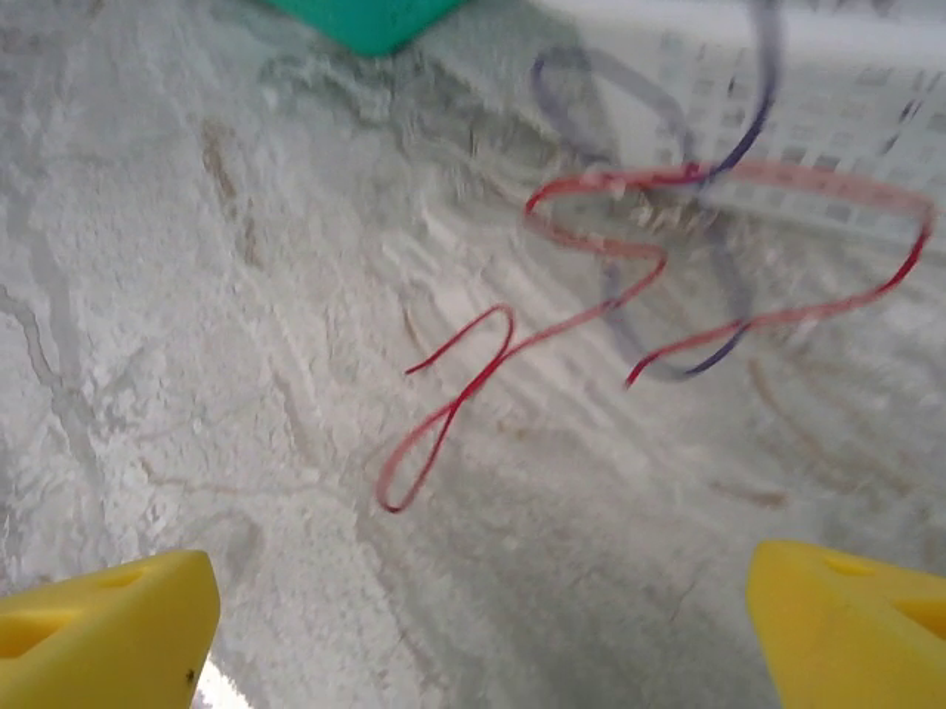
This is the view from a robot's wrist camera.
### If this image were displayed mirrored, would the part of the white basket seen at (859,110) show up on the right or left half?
left

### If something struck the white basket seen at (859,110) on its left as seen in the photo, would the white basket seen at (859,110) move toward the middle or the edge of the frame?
the edge

